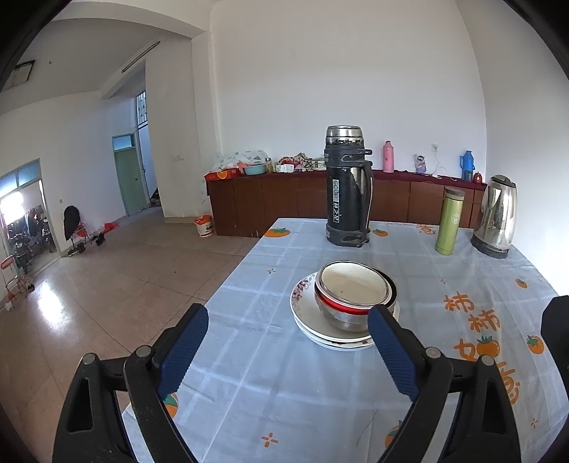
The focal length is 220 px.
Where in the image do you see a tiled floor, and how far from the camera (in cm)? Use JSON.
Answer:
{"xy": [107, 285], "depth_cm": 196.3}

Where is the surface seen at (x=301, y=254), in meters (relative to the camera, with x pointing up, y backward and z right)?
(-0.026, -0.590, 0.041)

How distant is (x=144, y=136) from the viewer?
14.801ft

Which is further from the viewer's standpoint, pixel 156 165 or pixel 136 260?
pixel 156 165

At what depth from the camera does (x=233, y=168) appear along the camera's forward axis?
252.7 centimetres

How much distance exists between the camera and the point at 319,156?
249.5 centimetres

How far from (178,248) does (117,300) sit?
1166mm

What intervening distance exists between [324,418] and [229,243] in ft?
8.714

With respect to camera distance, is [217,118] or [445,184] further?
[217,118]

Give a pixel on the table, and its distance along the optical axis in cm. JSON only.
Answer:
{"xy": [267, 385], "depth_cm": 25.9}

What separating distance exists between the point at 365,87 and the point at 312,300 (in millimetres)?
2641

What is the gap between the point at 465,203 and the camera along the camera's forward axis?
5.720ft

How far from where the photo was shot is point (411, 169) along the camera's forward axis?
218.0 cm

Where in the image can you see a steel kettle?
(496, 217)

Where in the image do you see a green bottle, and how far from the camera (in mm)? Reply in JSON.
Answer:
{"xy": [449, 223], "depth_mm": 479}

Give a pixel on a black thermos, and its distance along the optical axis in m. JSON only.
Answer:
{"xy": [347, 189], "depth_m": 0.544}

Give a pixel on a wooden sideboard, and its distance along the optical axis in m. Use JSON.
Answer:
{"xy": [277, 203], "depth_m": 2.486}

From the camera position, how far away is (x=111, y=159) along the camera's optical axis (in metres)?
3.920

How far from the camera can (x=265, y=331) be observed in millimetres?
356

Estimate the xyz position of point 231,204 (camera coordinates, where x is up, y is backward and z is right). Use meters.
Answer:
(0.520, -2.686, -0.698)

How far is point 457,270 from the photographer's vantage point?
1.427 ft

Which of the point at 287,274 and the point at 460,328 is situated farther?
the point at 287,274

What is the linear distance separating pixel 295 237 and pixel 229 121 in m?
2.706
